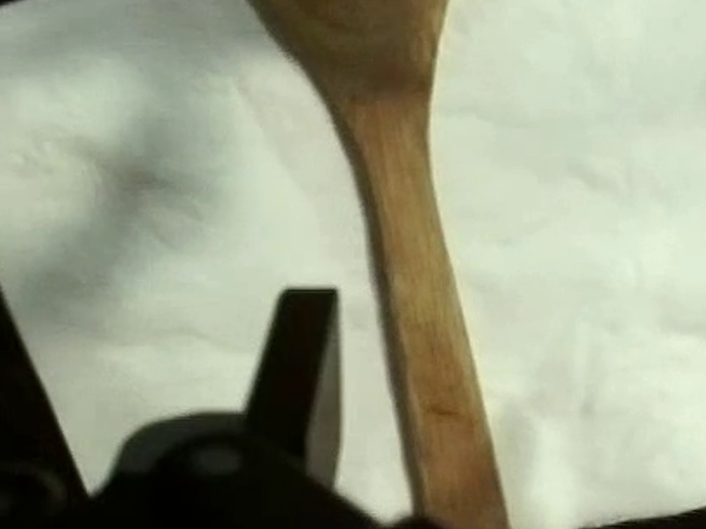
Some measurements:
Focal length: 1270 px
Euclidean distance the spot at pixel [417, 425] to the white napkin at pixel [620, 215]	2.6 inches.
